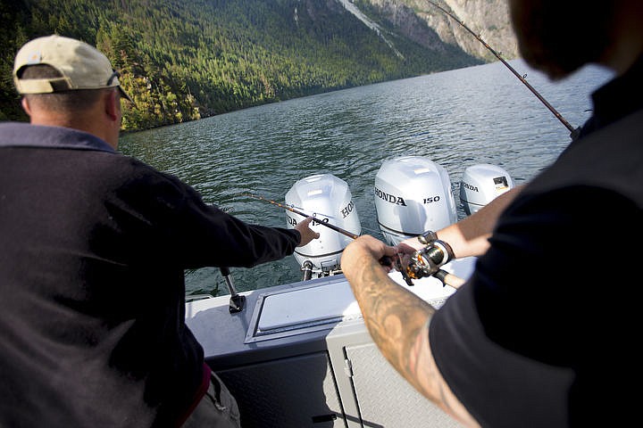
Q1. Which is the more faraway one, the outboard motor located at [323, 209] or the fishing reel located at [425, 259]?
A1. outboard motor

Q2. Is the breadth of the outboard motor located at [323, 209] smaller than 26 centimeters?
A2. no

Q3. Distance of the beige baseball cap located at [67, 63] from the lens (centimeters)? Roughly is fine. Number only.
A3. 74

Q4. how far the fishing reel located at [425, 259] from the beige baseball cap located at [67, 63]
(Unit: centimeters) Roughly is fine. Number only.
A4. 81

